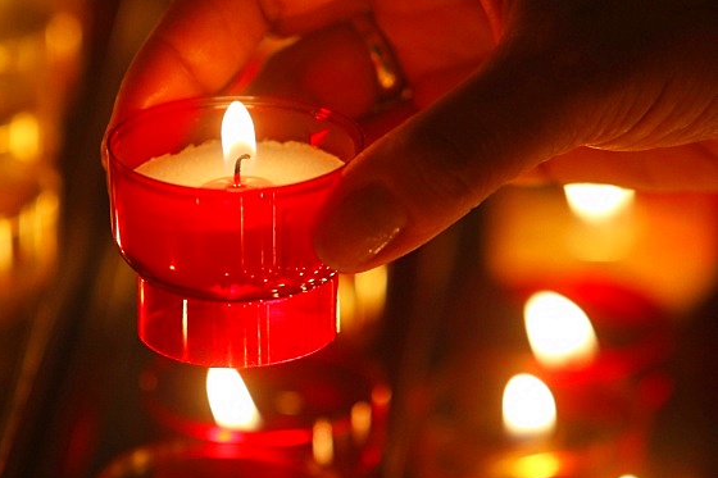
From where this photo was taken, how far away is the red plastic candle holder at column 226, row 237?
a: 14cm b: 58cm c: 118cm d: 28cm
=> b
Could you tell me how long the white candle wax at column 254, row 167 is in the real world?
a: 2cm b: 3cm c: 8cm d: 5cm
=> d
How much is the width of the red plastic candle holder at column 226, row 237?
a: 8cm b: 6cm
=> b
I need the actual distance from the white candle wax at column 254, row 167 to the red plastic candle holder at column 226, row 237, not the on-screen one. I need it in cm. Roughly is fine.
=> 5cm
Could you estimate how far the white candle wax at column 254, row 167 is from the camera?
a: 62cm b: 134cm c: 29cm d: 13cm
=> a
